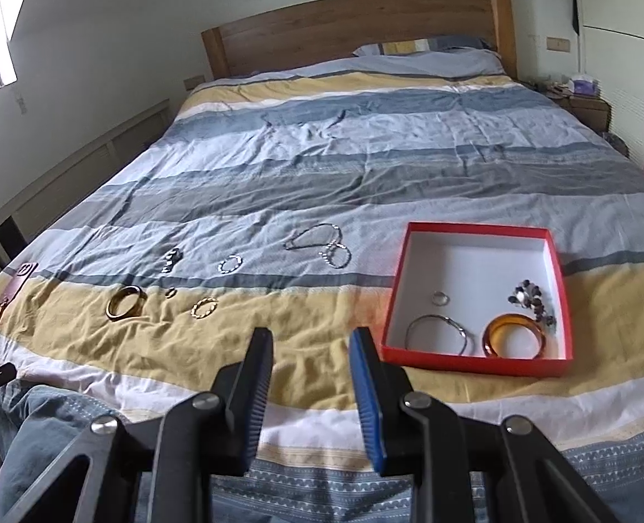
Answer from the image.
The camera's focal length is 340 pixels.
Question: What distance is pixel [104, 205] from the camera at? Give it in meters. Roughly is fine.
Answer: 0.85 meters.

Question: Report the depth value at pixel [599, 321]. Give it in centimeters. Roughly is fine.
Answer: 30 centimeters.

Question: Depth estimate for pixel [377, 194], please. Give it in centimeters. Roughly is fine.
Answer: 62 centimeters.

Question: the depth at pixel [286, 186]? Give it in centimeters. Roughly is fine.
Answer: 71 centimeters.

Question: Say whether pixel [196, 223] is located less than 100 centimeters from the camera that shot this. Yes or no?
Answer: Yes.

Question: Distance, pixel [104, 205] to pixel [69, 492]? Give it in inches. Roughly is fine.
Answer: 40 inches.

